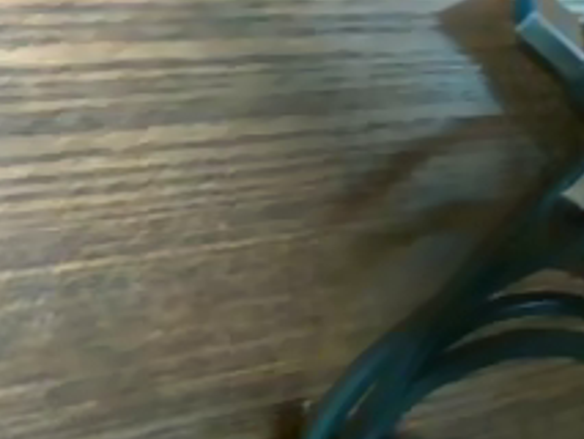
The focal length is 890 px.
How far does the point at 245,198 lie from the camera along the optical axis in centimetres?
12.5

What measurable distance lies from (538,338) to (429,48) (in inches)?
1.94

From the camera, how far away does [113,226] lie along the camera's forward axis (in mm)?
119

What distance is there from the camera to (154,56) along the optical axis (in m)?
0.12

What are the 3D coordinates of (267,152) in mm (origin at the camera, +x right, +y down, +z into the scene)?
(-3, -9, 125)

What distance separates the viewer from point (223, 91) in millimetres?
122

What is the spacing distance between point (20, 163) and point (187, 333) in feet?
0.10

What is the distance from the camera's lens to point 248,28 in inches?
4.81

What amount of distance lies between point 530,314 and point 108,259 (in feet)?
0.22

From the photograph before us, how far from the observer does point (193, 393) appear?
0.13 metres

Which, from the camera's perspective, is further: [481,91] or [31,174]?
[481,91]

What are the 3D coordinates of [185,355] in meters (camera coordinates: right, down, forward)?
(-0.014, 0.018, 0.125)

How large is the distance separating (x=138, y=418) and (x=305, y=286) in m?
0.03

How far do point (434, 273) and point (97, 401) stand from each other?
0.05m

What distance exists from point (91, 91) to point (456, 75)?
54 mm

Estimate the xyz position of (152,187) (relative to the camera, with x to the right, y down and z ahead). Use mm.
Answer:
(-18, -4, 120)

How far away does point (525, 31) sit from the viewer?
134mm

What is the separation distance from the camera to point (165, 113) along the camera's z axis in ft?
0.39

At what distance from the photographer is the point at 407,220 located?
5.31 inches
